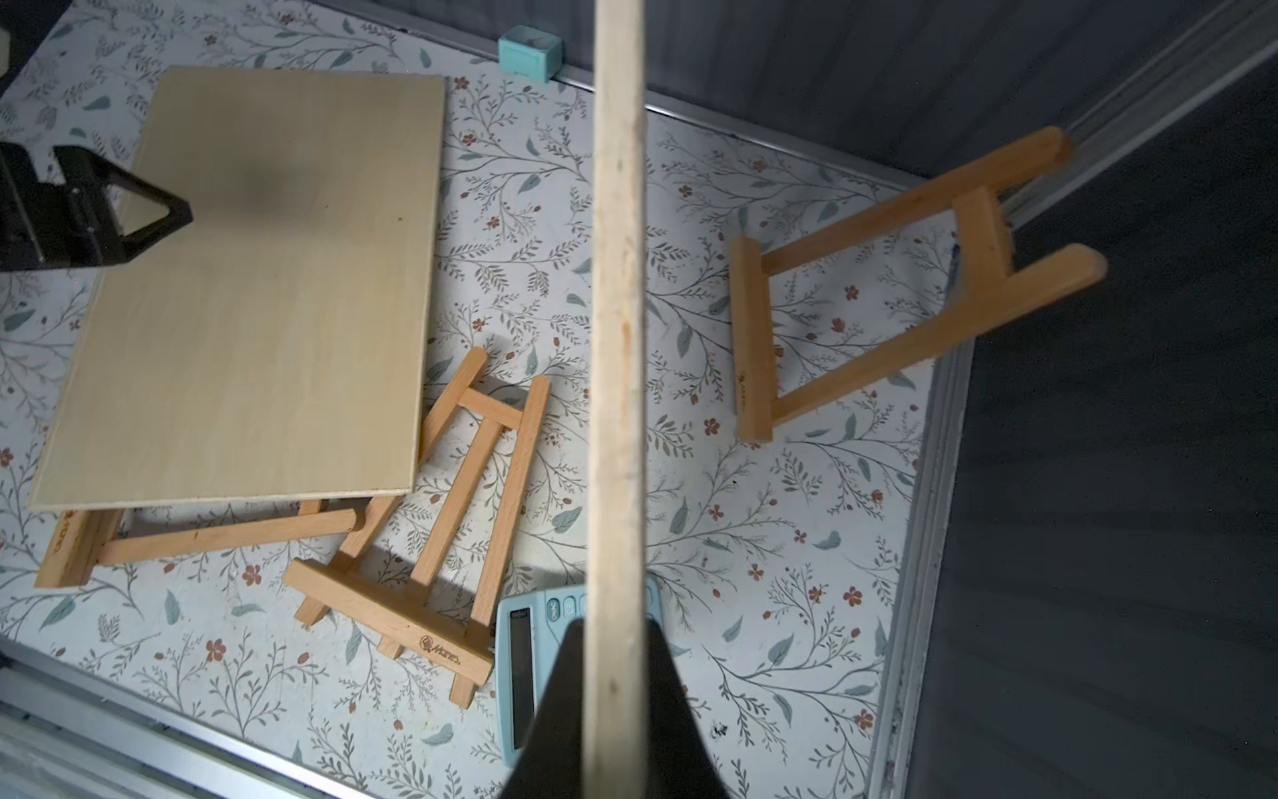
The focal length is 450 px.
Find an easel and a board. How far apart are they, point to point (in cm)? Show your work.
Easel: pixel (996, 295), depth ≈ 25.4 cm
Board: pixel (241, 387), depth ≈ 40.8 cm
Difference across the image ≈ 56.0 cm
Depth difference = 40.8 - 25.4 = 15.4 cm
Distance = √(difference across the image² + depth difference²) = √(56.0² + 15.4²) = 58.1 cm
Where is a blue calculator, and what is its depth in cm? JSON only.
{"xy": [534, 617], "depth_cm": 39.1}
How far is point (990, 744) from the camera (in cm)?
36.2
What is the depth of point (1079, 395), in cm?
37.6
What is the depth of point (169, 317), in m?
0.419
